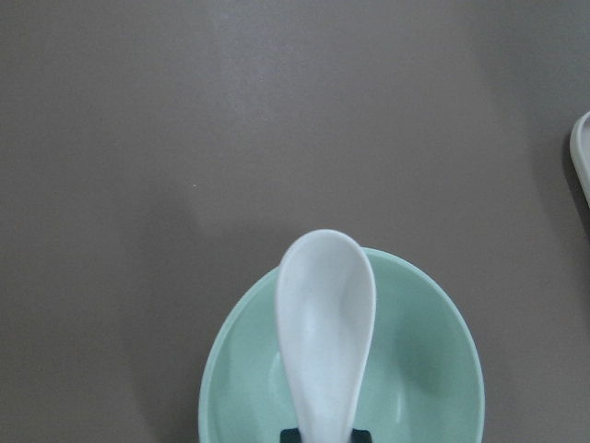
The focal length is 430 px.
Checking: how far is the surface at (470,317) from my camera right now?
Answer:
approximately 27.7 cm
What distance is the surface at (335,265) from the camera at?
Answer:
approximately 17.2 cm
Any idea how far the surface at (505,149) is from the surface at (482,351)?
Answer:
approximately 14.7 cm
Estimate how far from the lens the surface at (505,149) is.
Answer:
approximately 31.5 cm
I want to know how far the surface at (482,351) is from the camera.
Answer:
approximately 27.5 cm
